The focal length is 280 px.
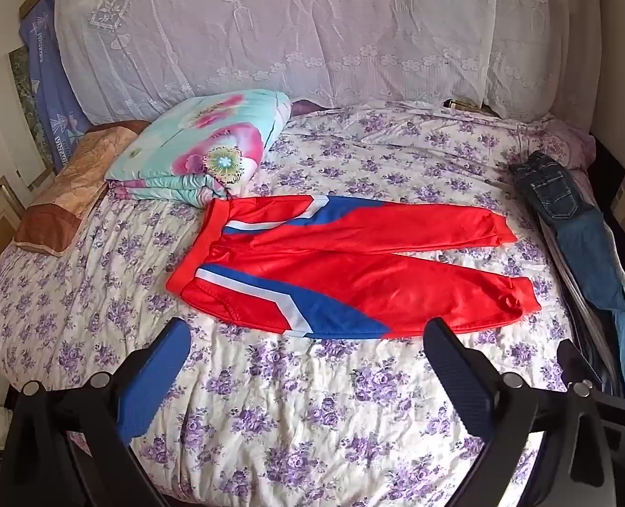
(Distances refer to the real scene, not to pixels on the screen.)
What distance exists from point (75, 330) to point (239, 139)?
22.03 inches

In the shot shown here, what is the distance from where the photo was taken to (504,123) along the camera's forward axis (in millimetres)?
597

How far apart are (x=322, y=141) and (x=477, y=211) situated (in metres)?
0.450

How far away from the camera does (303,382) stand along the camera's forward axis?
0.373 metres

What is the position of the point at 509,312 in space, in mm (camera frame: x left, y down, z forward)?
(-340, 105, 398)

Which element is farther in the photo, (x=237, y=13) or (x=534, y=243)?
(x=237, y=13)

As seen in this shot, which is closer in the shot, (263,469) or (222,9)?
(263,469)

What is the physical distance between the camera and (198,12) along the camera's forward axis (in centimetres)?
55.5

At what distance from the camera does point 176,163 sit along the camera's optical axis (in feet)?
1.867

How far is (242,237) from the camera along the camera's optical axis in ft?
1.715

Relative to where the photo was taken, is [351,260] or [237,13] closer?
[351,260]

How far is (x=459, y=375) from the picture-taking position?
3.14 inches

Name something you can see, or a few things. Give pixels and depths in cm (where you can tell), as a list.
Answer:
- lace-draped headboard [309, 22]
- brown pillow [73, 188]: 60.0 cm
- floral bedsheet [309, 400]: 35.4 cm
- folded floral quilt [203, 151]: 56.9 cm

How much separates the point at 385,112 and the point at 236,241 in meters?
0.536

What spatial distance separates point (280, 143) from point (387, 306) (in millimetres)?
555

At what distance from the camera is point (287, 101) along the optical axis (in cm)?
77.1

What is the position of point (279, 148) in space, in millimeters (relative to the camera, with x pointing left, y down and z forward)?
(91, -291, 750)

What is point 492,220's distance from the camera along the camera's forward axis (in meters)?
0.515
